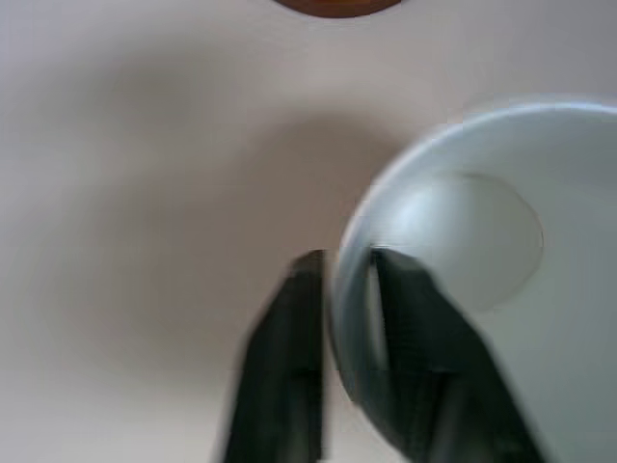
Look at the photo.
- How far is the point at (358, 77) from me, looking through this camera? No need to be exact. Tell me briefly.
- Estimated at 0.15 metres.
- Of the point at (455, 201) and the point at (428, 419), which is a longer way from the camera? Answer in a sentence.
- My answer is the point at (455, 201).
- Depth reading at the point at (326, 311)? No need to be exact. Tell me briefly.
- 0.07 metres from the camera.
- Which is farther away in this picture, the point at (488, 358) or the point at (351, 36)? Answer in a sentence.
- The point at (351, 36) is deeper.
- Report the depth value at the point at (364, 27). No need to be exact. Answer in a sentence.
- The depth is 0.15 metres.
- Estimate the true distance between the point at (351, 36) and the point at (358, 77). No need to be exact. Tell me briefly.
- roughly 0.02 metres
- I need the actual distance from the point at (455, 201) to the point at (326, 311), not the on-screen one. No need to be exact. Answer in a sentence.
- They're about 0.07 metres apart.
- Could you work out the distance between the point at (488, 358) and the point at (364, 27)? No need to be exact. Answer in a sentence.
- I'd say 0.14 metres.
